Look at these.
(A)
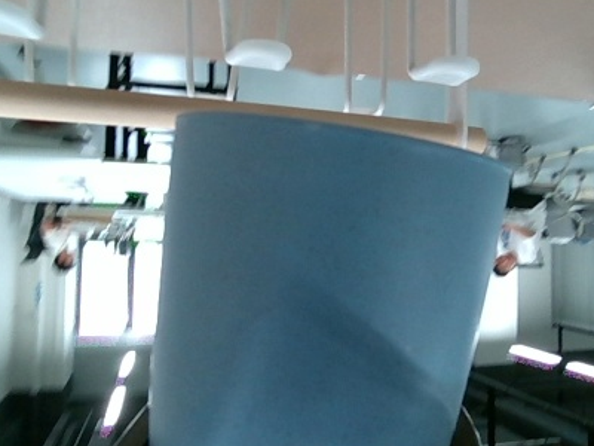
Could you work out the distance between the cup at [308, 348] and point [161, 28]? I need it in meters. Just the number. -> 0.553
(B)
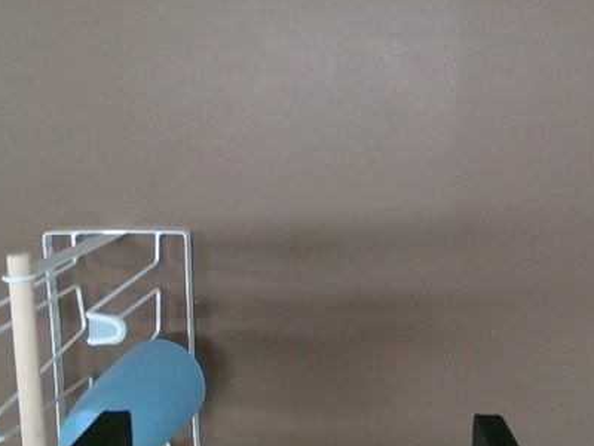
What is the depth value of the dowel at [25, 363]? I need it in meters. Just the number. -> 0.384
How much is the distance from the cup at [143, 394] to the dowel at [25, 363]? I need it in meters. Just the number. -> 0.087
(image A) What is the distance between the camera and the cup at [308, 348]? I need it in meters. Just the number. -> 0.102
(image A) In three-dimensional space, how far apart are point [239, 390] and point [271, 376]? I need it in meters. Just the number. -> 0.007
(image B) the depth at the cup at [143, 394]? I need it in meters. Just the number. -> 0.435
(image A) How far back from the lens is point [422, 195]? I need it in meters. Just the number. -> 0.099
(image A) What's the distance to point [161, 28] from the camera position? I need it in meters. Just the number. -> 0.590
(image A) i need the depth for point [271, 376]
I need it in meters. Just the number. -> 0.103
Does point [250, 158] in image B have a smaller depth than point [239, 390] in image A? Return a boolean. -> false
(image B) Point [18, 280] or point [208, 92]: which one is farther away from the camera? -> point [208, 92]
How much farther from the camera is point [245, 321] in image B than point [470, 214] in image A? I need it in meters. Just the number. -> 0.439
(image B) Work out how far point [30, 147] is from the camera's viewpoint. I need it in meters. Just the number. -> 0.533
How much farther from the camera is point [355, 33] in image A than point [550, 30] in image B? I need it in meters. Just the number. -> 0.105
